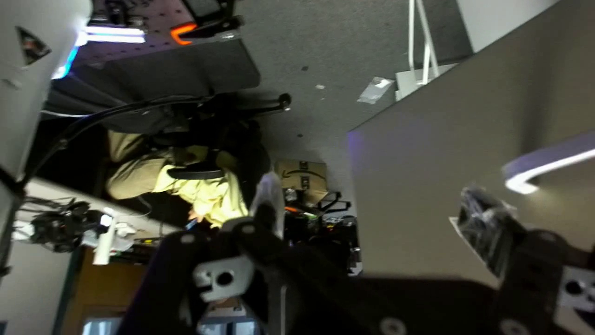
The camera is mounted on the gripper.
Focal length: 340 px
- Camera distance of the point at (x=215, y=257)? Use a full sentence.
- From the viewpoint of this photo, the point at (x=215, y=257) is 11.0 centimetres away.
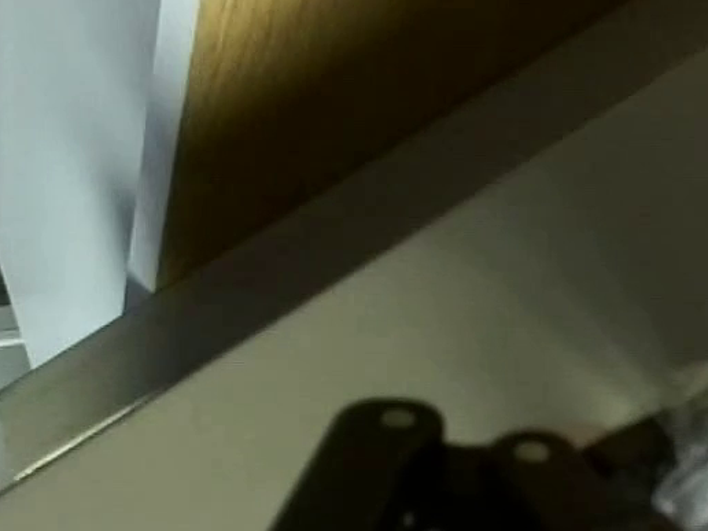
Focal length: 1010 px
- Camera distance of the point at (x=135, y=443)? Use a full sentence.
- From the viewpoint of this photo, the point at (x=135, y=443) is 20.2 centimetres away.
